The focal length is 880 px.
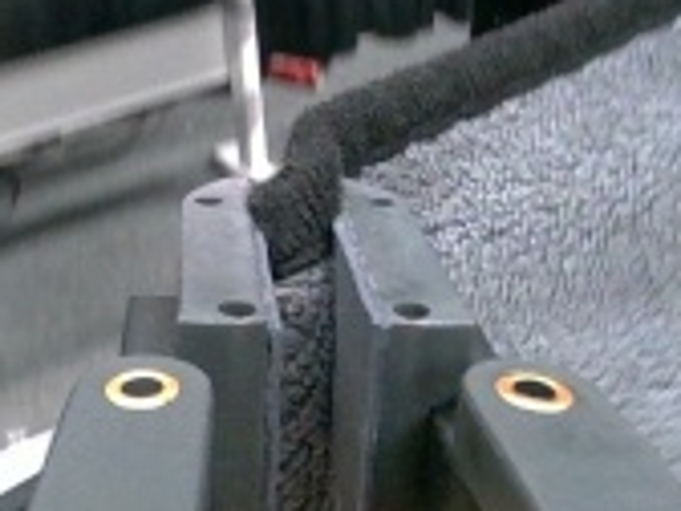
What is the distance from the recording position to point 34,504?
0.181 ft

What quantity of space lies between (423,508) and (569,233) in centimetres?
5.4

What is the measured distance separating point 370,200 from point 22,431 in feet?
4.341

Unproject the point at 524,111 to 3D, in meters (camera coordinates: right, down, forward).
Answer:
(0.025, -0.020, 0.125)

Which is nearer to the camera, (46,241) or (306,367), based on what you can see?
(306,367)

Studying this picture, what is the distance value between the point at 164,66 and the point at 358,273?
5.479 feet

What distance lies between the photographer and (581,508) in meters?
0.059

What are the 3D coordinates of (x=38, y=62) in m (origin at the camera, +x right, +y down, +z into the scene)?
(-0.544, -0.347, 1.511)

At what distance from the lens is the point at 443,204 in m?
0.117

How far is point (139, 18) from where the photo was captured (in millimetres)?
1968

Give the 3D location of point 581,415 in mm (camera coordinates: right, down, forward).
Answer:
(17, 12, 69)

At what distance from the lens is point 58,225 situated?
1.757m

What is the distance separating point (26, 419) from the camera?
1.321 metres

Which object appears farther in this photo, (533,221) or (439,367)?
(533,221)

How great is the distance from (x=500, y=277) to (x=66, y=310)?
150.6 centimetres

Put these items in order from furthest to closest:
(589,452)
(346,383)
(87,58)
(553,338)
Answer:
(87,58) → (553,338) → (346,383) → (589,452)

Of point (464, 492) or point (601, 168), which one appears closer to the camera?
point (464, 492)

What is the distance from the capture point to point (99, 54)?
5.168 feet

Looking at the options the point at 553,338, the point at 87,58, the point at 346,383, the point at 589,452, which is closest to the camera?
the point at 589,452

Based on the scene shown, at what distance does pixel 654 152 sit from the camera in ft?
0.435

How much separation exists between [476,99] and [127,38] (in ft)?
5.209

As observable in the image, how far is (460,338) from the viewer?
77 mm

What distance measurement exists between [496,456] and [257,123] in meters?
1.766
